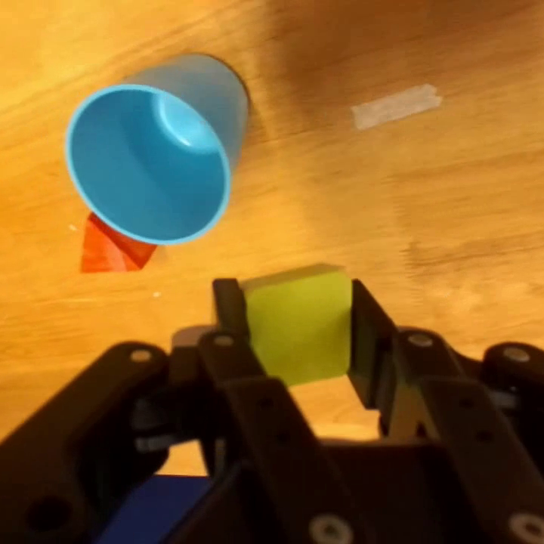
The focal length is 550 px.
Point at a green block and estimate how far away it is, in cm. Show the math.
Position in the image: (299, 301)
Edges: (294, 271), (312, 381)
Size in pixels = √((312 - 294)² + (381 - 271)²) = 111 px
Actual size ≈ 3.1 cm
Depth = focal length · actual size / size in pixels = 550 · 3.1 / 111 = 15.4 cm
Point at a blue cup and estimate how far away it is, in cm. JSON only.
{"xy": [154, 137], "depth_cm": 30.9}
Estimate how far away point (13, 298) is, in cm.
46.7
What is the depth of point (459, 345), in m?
0.348
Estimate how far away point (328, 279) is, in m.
0.152
